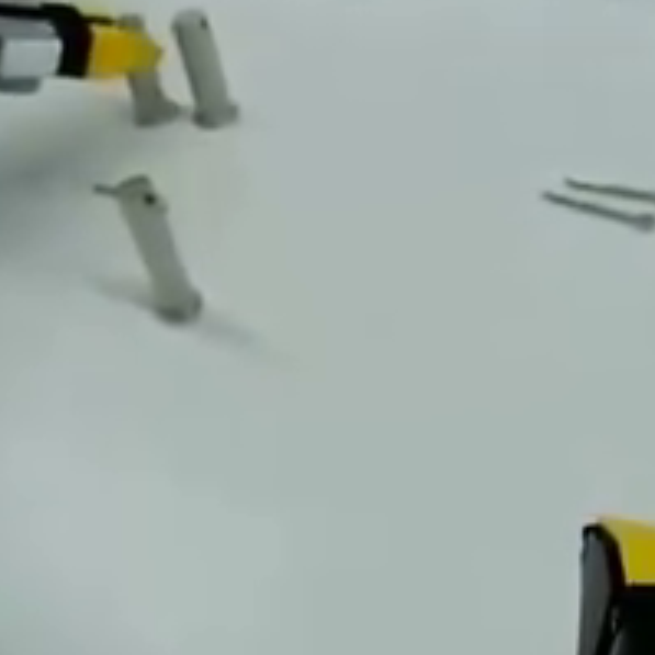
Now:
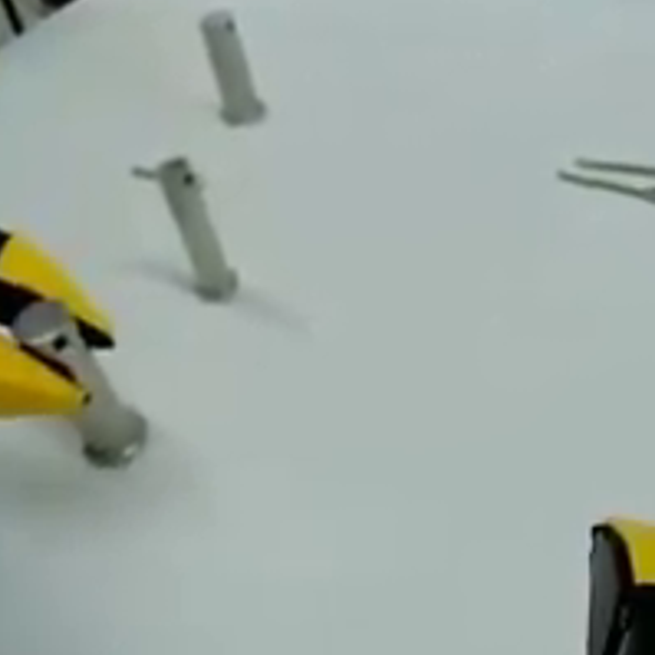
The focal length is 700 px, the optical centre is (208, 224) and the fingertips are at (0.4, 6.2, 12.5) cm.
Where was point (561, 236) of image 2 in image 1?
[546, 260]
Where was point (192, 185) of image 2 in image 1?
[153, 206]
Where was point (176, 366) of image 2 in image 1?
[137, 389]
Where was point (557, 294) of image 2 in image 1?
[539, 327]
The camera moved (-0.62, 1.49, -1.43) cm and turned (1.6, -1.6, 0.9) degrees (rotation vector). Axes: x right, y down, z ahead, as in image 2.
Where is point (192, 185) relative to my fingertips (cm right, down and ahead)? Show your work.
In image 1: (153, 206)
Lens distortion: small
Corrected for the turn = (153, 206) rotated by (-1.6, 1.6, -0.9) degrees = (173, 226)
Disparity in y = 226 − 185 = 41 px
Pixels from centre = 226 − 224 = 2 px
Depth = (focal length × move down − pixels from centre × move ahead) / disparity = (700 × 1.49 − 2 × (-1.43)) / 41 = (1043 − (-2.86)) / 41 = 1045.86 / 41 = 25.5 cm
Right of the camera = (x − centre x) × depth / focal length = (192 − 208) × 25.5 / 700 = -0.6 cm
Down from the camera = (y − centre y) × depth / focal length = (185 − 224) × 25.5 / 700 = -1.4 cm
From the fingertips = (right, down, depth) − fingertips = (-0.6, -1.4, 25.5) − (0.4, 6.2, 12.5) = (-1.0, -7.6, 13.0) cm
Between the fingers? no
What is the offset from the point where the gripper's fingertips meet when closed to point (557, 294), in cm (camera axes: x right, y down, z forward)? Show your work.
In image 1: (539, 327)
Lens distortion: large, but it mostly cancels out here
Corrected for the turn = (539, 327) rotated by (-1.6, 1.6, -0.9) degrees = (567, 343)
Disparity in y = 343 − 294 = 49 px
Pixels from centre = 343 − 224 = 119 px
Depth = (focal length × move down − pixels from centre × move ahead) / disparity = (700 × 1.49 − 119 × (-1.43)) / 49 = (1043 − (-170.17)) / 49 = 1213.17 / 49 = 24.8 cm
Right of the camera ≈ 13.7 cm
Down from the camera ≈ 2.7 cm
From the fingertips = (right, down, depth) − fingertips = (13.7, 2.7, 24.8) − (0.4, 6.2, 12.5) = (13.3, -3.5, 12.3) cm
Between the fingers? no
